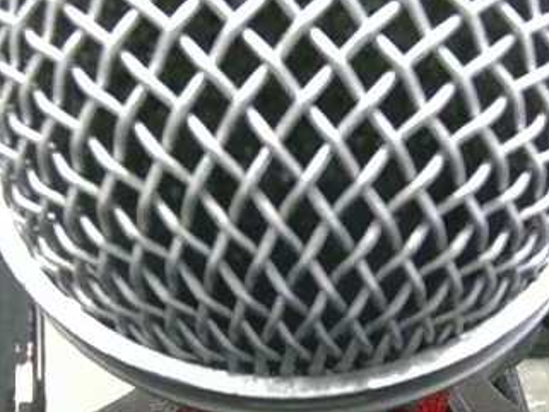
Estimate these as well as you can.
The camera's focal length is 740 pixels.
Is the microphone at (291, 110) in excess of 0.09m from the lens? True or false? false
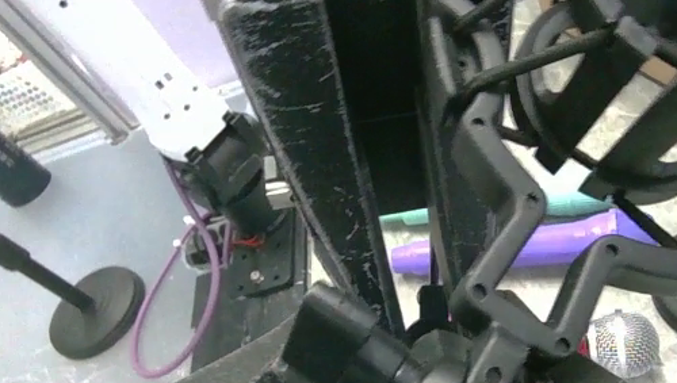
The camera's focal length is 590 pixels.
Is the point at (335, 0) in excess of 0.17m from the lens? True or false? false
